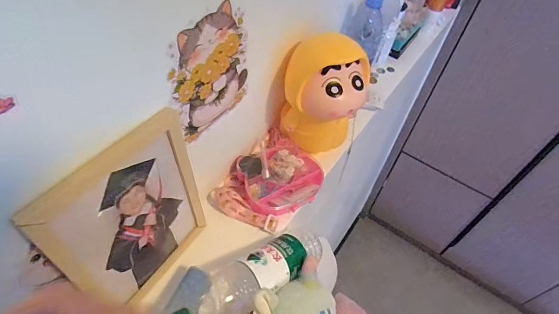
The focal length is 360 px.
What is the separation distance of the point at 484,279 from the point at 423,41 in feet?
4.107

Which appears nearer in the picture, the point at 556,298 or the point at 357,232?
the point at 556,298

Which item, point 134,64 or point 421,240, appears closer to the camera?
point 134,64

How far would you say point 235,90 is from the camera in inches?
19.13

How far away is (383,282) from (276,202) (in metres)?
1.623

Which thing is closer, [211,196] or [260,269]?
[260,269]

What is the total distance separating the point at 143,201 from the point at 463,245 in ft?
5.426

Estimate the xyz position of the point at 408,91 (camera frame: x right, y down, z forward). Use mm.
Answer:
(465, -238, 1301)

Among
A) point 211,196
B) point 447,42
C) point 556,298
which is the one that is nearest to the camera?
point 211,196

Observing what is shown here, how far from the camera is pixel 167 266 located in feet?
1.604

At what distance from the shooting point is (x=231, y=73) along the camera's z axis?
0.460 m

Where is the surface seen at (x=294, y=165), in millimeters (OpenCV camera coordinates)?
(25, 13, 596)

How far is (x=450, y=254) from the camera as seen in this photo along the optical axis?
171.5cm

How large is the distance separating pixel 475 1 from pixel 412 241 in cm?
120.8

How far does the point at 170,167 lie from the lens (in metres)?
0.420

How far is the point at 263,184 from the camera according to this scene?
577 mm

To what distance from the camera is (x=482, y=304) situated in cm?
165.2

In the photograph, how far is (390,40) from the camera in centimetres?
80.0

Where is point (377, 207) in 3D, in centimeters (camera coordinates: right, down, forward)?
(53.0, 27.3, 194.9)

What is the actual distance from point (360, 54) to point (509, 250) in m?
1.405

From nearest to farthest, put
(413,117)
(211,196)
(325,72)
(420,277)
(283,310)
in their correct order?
(283,310) < (325,72) < (211,196) < (413,117) < (420,277)

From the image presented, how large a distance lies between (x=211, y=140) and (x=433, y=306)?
1.483 metres

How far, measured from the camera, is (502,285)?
162.2 cm
